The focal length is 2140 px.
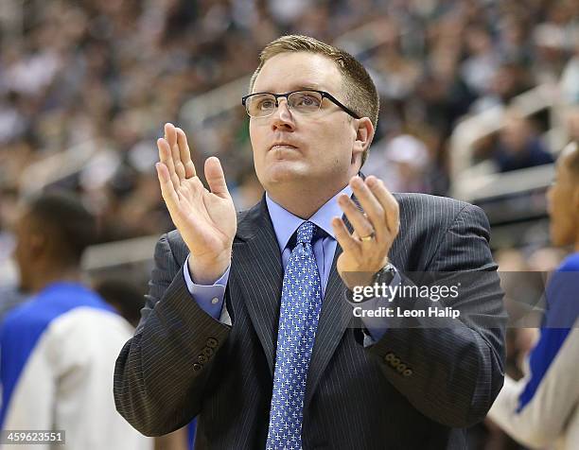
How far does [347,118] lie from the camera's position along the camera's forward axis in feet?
17.3

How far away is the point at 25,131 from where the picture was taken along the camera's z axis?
29.2 meters

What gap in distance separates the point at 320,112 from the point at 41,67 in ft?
86.5

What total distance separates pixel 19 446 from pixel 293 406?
2509mm

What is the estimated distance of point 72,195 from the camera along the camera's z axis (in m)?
8.17

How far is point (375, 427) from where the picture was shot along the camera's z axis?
4.61 m

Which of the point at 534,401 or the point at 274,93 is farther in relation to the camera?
the point at 534,401

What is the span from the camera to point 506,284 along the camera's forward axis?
507 cm

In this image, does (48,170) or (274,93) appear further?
(48,170)

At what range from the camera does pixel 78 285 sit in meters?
7.83

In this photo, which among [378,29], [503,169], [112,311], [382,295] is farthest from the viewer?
[378,29]

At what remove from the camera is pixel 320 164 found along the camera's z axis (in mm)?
5074

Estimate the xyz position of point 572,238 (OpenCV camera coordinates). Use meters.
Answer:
(0.87, 0.04, 6.54)

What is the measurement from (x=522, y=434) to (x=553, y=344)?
33 cm

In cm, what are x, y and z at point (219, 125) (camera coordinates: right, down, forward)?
(-82, -116, 2475)

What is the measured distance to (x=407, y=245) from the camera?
487 cm

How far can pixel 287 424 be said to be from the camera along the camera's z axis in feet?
15.4

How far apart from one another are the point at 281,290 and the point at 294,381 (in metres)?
0.31

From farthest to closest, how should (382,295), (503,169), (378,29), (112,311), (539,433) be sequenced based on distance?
(378,29), (503,169), (112,311), (539,433), (382,295)

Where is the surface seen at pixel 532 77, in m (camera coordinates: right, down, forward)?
(2.12, -1.29, 18.70)

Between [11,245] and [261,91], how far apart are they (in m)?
17.0

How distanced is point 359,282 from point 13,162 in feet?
75.2
